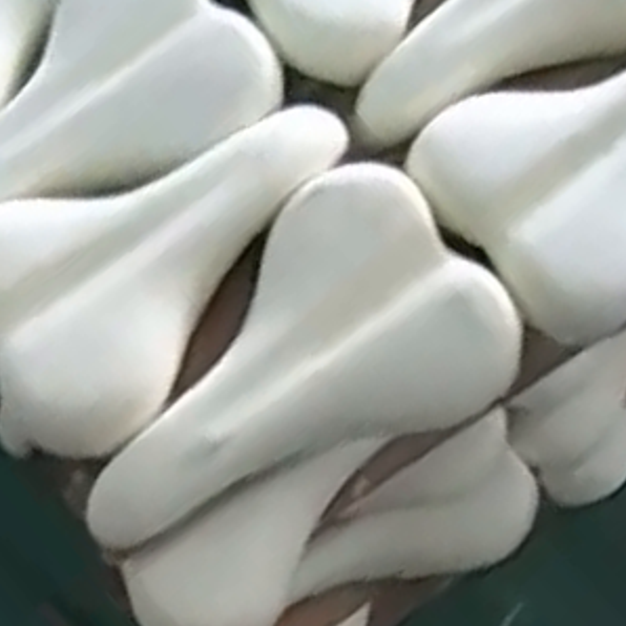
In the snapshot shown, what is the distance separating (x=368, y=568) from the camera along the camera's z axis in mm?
1024

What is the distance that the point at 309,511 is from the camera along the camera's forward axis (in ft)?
2.926

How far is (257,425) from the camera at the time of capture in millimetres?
804

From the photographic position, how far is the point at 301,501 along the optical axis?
2.908ft

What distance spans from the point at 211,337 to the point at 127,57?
7.25 inches

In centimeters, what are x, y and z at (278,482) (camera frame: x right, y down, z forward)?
(-2.1, 10.1, 87.3)

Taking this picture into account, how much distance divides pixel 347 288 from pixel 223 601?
200 millimetres

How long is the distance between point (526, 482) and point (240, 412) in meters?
0.301

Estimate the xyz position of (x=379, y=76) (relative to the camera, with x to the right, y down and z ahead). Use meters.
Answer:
(0.042, -0.150, 0.921)

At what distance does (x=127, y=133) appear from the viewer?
0.858 metres

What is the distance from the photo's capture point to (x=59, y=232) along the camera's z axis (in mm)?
836

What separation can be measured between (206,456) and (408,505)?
0.239 meters

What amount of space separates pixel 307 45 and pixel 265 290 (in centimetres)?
17.7

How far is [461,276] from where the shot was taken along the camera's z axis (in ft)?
2.729

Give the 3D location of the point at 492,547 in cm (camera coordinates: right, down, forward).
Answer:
(13.0, 17.0, 106.7)

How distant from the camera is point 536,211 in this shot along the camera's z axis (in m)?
0.856

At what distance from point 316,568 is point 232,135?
0.322m

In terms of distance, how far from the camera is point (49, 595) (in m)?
1.438
